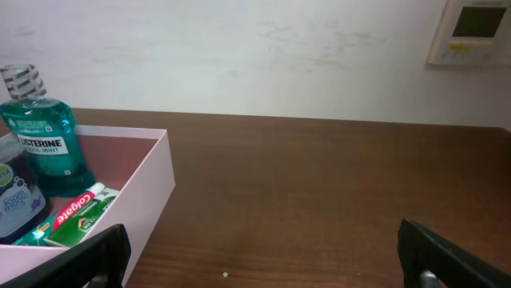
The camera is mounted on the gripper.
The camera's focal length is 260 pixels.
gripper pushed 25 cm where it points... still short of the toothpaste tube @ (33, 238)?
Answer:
No
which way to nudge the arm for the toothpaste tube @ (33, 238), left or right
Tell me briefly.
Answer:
From the hand's current position, the toothpaste tube @ (33, 238) is to the left.
